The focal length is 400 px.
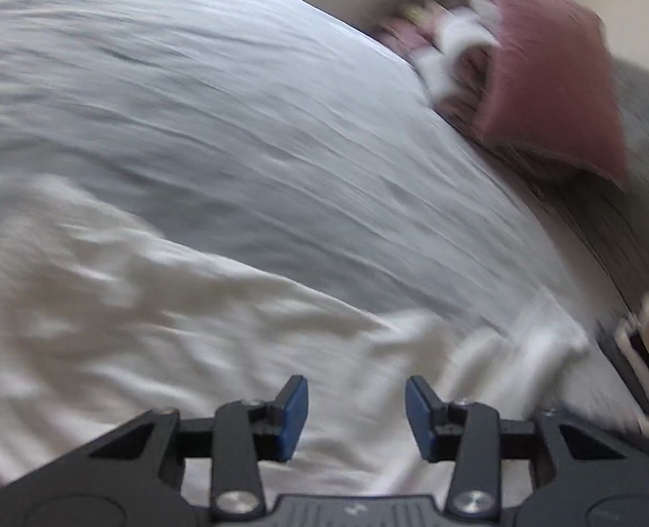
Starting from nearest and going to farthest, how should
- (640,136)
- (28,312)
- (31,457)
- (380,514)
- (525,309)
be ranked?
(380,514) → (31,457) → (28,312) → (525,309) → (640,136)

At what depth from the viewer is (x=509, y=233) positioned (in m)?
0.593

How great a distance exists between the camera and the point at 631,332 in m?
0.507

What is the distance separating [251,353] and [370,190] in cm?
25.7

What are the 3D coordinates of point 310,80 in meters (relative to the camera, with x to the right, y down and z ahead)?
(-0.024, -0.269, 0.550)

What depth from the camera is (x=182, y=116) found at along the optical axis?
0.297m

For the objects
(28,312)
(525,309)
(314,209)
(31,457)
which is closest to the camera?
(31,457)

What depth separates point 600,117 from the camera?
0.756m

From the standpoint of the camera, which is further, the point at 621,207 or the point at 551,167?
the point at 551,167

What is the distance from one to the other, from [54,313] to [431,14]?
206.0 cm

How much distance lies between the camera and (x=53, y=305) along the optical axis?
143 mm

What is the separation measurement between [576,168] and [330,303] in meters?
1.137

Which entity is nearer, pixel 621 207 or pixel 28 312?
pixel 28 312

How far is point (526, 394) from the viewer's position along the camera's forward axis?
301 millimetres

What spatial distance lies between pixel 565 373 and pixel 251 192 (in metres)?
0.375

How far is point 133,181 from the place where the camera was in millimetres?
220

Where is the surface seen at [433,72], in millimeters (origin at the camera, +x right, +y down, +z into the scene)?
(327, -600, 1123)

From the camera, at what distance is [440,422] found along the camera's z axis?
10.0 cm

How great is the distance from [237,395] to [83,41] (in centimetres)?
36.0

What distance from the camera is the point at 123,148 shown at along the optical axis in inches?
9.21

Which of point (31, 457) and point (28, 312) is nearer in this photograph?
point (31, 457)

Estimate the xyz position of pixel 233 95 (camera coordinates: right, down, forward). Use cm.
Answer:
(-9.2, -16.7, 37.3)

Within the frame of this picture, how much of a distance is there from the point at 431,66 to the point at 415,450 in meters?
1.273
